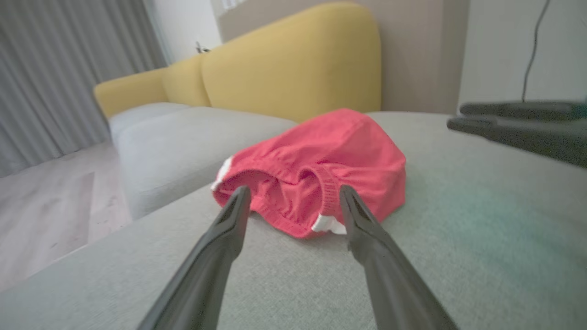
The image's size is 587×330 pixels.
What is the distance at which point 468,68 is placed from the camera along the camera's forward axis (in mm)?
830

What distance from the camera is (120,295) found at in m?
0.204

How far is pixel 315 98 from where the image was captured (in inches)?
29.78

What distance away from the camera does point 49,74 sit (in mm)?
2363

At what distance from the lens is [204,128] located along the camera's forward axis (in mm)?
809

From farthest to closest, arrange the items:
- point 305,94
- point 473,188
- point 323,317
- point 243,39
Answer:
point 243,39, point 305,94, point 473,188, point 323,317

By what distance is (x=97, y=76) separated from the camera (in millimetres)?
2642

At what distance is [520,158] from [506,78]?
697 mm

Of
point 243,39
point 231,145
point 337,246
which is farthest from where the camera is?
point 243,39

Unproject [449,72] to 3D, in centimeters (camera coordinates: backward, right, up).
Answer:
(-78.1, 55.5, 36.7)

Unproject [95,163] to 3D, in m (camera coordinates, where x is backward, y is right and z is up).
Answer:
(-1.999, -1.824, 0.106)

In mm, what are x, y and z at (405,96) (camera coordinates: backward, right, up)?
(-830, 417, 295)

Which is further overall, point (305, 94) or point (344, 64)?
point (305, 94)

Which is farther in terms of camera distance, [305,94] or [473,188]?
[305,94]

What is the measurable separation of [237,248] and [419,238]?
0.637ft

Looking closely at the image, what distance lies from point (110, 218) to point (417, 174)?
1369 mm

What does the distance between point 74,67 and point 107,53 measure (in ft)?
1.313

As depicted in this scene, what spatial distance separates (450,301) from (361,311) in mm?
67

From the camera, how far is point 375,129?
283 mm

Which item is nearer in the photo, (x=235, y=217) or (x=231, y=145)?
(x=235, y=217)

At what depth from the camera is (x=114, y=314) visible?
0.615ft

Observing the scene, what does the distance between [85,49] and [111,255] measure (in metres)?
3.546

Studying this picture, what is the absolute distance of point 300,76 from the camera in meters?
0.762
